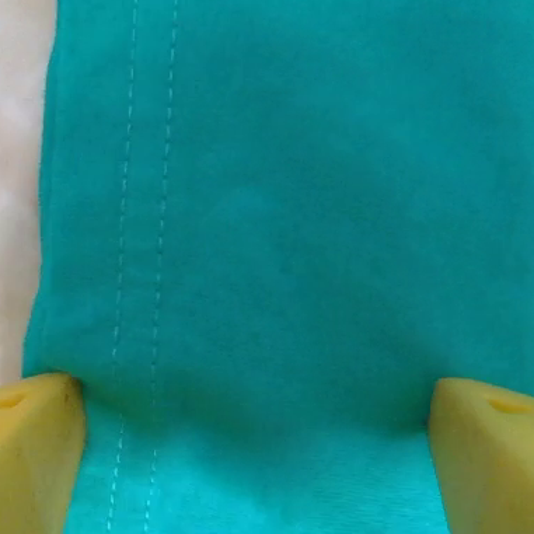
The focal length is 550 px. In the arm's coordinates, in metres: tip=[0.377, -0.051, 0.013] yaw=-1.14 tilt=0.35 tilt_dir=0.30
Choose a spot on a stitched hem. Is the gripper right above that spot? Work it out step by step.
Stitched hem: at (143, 142)
Spot straight below the gripper: (257, 403)
Error right in the picture ≈ -0.018 m
Error up in the picture ≈ 0.045 m
Picture right, in the arm's axes = (cos(yaw), sin(yaw)) = (cos(-1.14), sin(-1.14)) = (0.418, -0.909)
Picture up, in the arm's axes = (-sin(yaw), cos(yaw)) = (0.909, 0.418)
Move = error right × picture right + error up × picture up = -0.018 × (0.418, -0.909) + 0.045 × (0.909, 0.418) = (0.033, 0.035) m
Goal = tip + move = (0.377, -0.051) + (0.033, 0.035) = (0.410, -0.016) m
Distance to move = √(0.033² + 0.035²) = 0.048 m
Lined up (within 0.02 m)? 0.048 ≥ 0.02, so no
